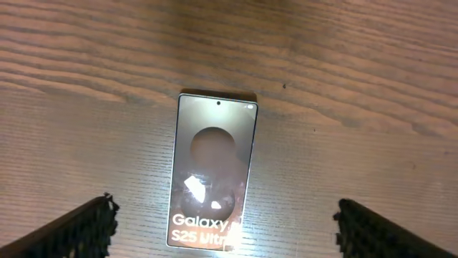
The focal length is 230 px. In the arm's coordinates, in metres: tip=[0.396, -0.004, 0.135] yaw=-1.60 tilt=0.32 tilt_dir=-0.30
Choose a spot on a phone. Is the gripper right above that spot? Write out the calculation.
Phone: at (215, 119)
Spot straight below the gripper: (217, 143)
Error right in the picture: about -0.003 m
Error up in the picture: about 0.024 m
Picture right, in the arm's axes = (cos(yaw), sin(yaw)) = (cos(-1.60), sin(-1.60)) = (-0.029, -1.000)
Picture up, in the arm's axes = (-sin(yaw), cos(yaw)) = (1.000, -0.029)
Move = error right * picture right + error up * picture up = -0.003 * (-0.029, -1.000) + 0.024 * (1.000, -0.029) = (0.024, 0.002) m
New position = tip + move = (0.396, -0.004) + (0.024, 0.002) = (0.420, -0.002) m
Length of the move = sqrt(0.024^2 + 0.002^2) = 0.024 m
Lined up (within 0.02 m)? 0.024 >= 0.02, so no
